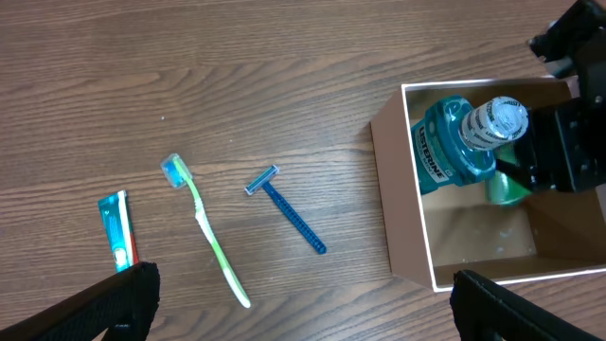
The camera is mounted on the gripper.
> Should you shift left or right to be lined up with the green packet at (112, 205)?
left
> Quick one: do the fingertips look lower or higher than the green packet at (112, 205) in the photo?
lower
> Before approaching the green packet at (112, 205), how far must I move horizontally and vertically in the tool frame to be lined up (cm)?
21.1 centimeters to the left, then 10.9 centimeters down
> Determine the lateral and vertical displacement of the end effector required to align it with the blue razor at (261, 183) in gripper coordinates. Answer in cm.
4.7 centimeters to the left, then 9.3 centimeters down
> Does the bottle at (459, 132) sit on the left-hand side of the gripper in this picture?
no
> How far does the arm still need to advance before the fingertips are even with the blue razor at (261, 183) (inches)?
~9.2 inches
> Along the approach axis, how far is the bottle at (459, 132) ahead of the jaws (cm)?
~16.1 centimeters
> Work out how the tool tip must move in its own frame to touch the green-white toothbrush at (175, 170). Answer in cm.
14.5 centimeters to the left, then 7.9 centimeters down, then 24.0 centimeters forward
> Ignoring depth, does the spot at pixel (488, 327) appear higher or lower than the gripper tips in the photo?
lower
